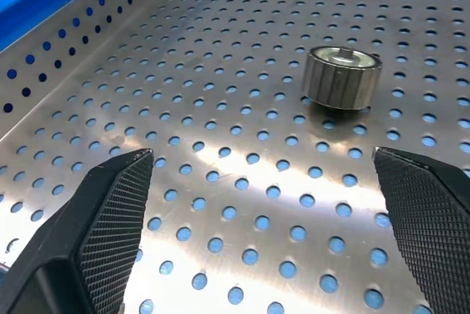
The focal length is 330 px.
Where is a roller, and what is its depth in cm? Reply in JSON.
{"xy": [343, 76], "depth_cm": 16.5}
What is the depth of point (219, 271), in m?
0.14
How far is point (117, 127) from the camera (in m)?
0.21
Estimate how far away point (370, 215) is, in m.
0.15
